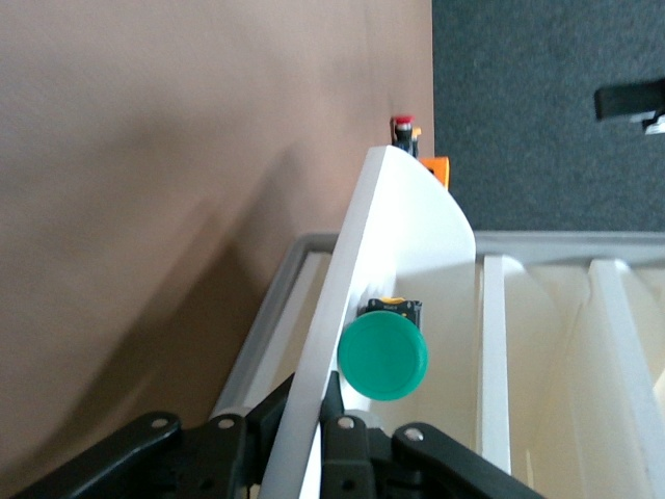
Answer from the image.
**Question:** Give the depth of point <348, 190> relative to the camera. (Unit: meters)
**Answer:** 0.468 m.

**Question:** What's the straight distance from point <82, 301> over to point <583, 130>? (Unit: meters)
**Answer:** 1.855 m.

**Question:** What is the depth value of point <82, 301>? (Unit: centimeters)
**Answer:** 15.2 cm.

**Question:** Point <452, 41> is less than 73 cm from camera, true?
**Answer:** No.

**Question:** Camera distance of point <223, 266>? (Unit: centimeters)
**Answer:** 23.9 cm.

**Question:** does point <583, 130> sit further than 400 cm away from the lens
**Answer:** No.

